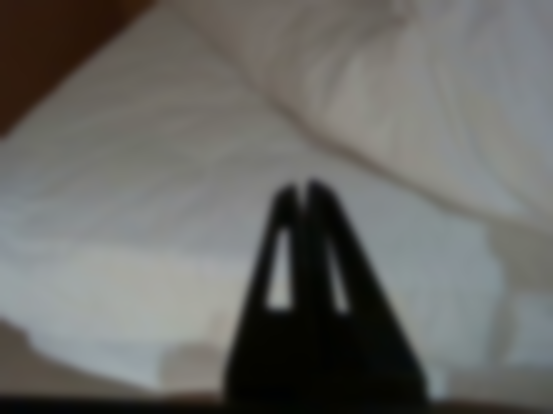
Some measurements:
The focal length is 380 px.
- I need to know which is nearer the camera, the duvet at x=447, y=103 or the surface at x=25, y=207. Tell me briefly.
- The duvet at x=447, y=103 is closer to the camera.
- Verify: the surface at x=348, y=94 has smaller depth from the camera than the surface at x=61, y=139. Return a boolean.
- True
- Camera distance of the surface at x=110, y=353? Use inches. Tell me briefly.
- 22.3 inches from the camera.
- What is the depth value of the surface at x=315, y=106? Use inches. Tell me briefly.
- 20.0 inches or so.
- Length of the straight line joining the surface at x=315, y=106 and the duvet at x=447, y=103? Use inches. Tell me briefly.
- It comes to 6.5 inches.
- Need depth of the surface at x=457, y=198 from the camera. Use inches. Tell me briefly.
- It's 17.6 inches away.
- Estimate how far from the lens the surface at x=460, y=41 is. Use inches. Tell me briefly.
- The depth is 15.5 inches.
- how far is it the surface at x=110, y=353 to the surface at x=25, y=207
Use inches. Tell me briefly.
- They're about 9.9 inches apart.
